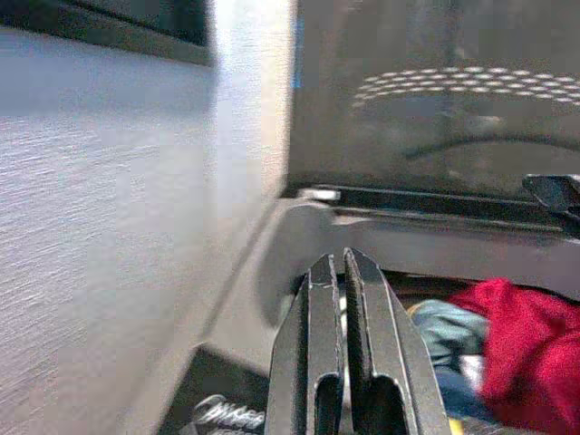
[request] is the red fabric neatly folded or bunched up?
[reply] The red fabric is bunched up.
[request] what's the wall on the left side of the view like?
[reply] It's a plain, pale whitish-grey wall or panel.
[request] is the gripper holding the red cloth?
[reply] No, the red cloth is off to the right of the gripper.
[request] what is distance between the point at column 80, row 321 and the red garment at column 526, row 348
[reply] 0.429 m
